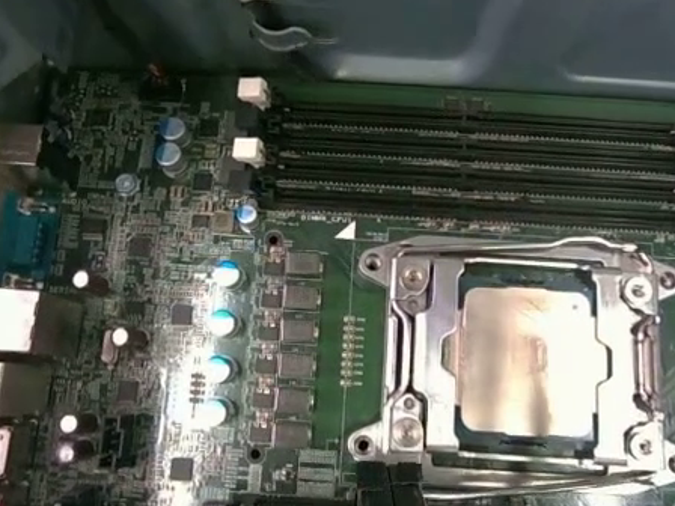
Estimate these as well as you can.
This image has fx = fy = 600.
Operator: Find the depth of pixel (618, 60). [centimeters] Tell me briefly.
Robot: The camera's distance to pixel (618, 60) comes out to 18.4 centimetres.
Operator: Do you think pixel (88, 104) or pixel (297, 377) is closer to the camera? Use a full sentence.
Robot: Out of pixel (88, 104) and pixel (297, 377), closest to the camera is pixel (297, 377).
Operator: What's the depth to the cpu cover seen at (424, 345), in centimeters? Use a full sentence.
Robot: From where the picture was taken, the cpu cover seen at (424, 345) is about 17.9 centimetres away.
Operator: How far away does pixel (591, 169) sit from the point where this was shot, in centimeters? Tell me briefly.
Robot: Pixel (591, 169) appears at a camera distance of 19.4 centimetres.
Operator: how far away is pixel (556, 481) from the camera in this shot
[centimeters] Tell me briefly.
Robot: Looking through the camera, pixel (556, 481) is about 17.2 centimetres away.
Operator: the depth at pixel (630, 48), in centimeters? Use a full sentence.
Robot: From where the picture was taken, pixel (630, 48) is about 17.7 centimetres away.
